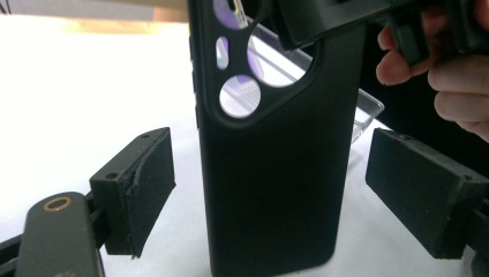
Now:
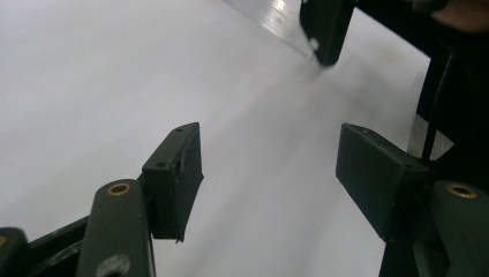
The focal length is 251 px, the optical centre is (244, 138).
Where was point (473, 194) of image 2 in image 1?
on the gripper
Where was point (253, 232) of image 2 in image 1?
out of view
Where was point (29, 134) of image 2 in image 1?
out of view
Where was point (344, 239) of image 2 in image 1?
out of view
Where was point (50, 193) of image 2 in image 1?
out of view
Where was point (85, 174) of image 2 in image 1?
out of view
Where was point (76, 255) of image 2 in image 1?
on the gripper
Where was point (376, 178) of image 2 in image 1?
on the gripper
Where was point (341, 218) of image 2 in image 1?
out of view
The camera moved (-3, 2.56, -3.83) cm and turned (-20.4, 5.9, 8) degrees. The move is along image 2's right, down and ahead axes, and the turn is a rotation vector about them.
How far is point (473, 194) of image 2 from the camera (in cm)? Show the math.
Same point in image 1: it moves with the camera, so can't triangulate
Depth ≈ 6.4 cm
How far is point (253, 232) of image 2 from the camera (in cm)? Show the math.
Same point in image 1: out of view, so can't triangulate
Depth ≈ 18.9 cm
